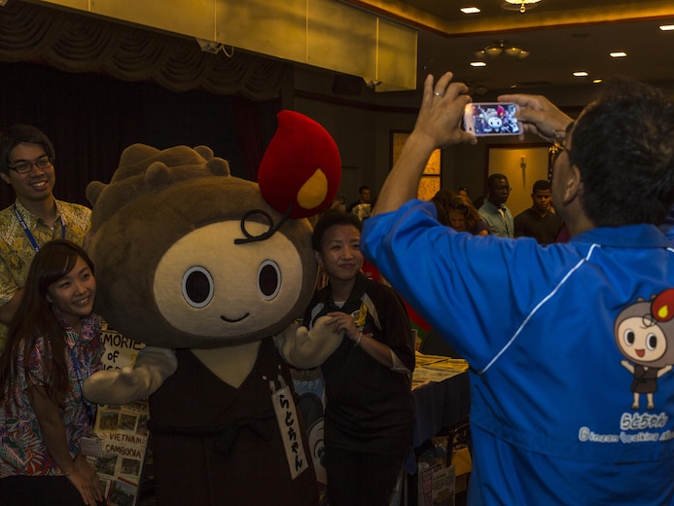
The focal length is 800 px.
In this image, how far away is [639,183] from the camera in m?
1.16

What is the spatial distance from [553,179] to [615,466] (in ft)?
1.49

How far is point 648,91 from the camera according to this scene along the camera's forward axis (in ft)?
3.94

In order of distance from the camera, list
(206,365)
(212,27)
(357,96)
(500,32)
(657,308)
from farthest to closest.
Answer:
(357,96)
(500,32)
(212,27)
(206,365)
(657,308)

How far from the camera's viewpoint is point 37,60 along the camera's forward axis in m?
6.92

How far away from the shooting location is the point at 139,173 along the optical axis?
2.30 meters

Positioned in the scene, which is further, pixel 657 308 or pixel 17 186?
pixel 17 186

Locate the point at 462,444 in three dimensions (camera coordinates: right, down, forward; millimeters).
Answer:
(606, 922, 3832)

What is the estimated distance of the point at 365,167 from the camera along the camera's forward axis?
553 inches

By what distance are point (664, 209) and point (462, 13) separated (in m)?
8.52

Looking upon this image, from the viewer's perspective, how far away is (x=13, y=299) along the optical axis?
2702 millimetres

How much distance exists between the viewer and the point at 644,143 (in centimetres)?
114

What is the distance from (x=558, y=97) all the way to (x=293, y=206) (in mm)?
13387

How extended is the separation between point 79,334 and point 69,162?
9081 millimetres

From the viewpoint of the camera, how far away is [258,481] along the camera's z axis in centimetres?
222

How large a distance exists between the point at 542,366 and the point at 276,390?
4.00 ft

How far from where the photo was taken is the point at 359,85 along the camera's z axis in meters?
11.2

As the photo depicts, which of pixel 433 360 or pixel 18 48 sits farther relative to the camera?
pixel 18 48

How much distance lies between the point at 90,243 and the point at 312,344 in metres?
0.69

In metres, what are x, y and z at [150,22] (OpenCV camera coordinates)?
(-1.23, -1.52, 5.26)

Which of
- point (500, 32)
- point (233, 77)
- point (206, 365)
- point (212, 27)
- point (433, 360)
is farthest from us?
point (500, 32)

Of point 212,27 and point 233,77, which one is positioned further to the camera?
point 233,77

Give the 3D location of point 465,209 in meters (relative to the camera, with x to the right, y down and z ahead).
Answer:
(0.83, -0.28, 5.12)
